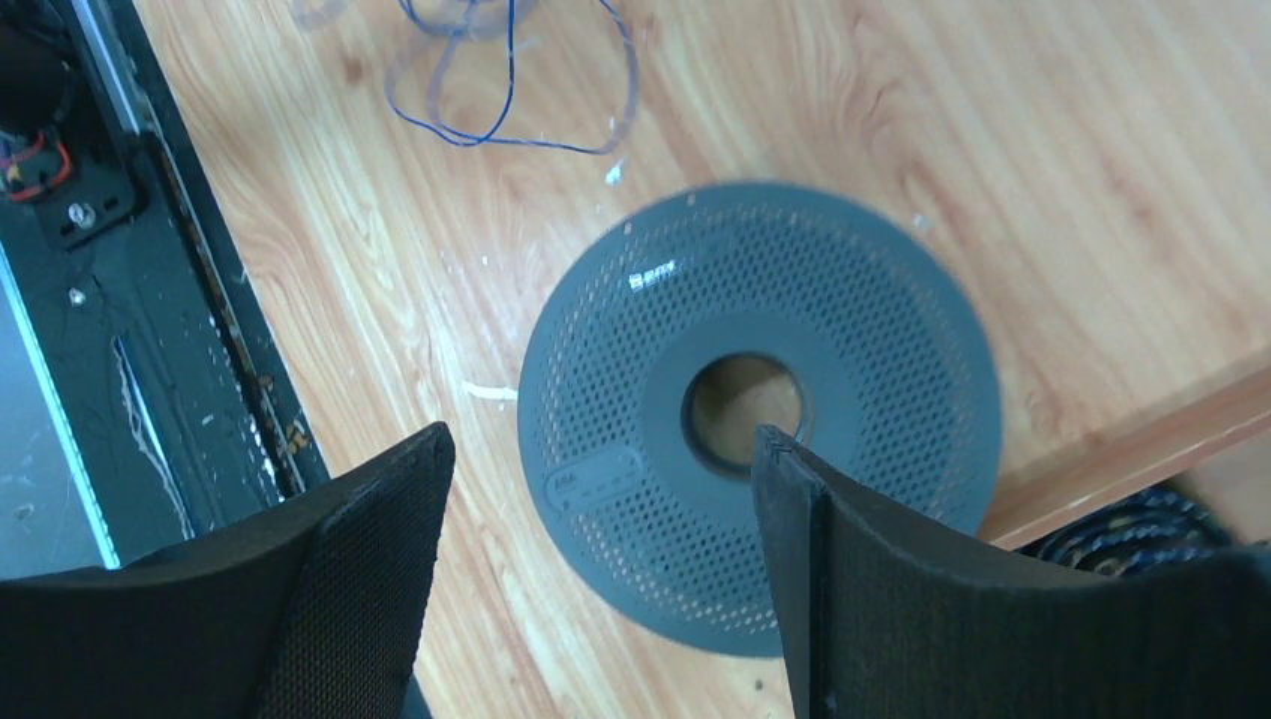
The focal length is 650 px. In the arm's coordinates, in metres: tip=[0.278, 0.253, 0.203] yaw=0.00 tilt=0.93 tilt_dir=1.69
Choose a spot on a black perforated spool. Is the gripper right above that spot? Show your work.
Black perforated spool: pixel (765, 270)
Spot straight below the gripper: (663, 418)
Offset right in the picture ≈ 0.043 m
Offset up in the picture ≈ 0.062 m
Picture right, in the arm's axes = (cos(yaw), sin(yaw)) = (cos(0.00), sin(0.00)) = (1.000, 0.000)
Picture up, in the arm's axes = (-sin(yaw), cos(yaw)) = (0.000, 1.000)
Move = offset right * picture right + offset up * picture up = 0.043 * (1.000, 0.000) + 0.062 * (0.000, 1.000) = (0.043, 0.062) m
Target = tip + move = (0.278, 0.253) + (0.043, 0.062) = (0.321, 0.315) m
Distance to move = sqrt(0.043^2 + 0.062^2) = 0.075 m
Lined up (within 0.02 m)? 0.075 >= 0.02, so no
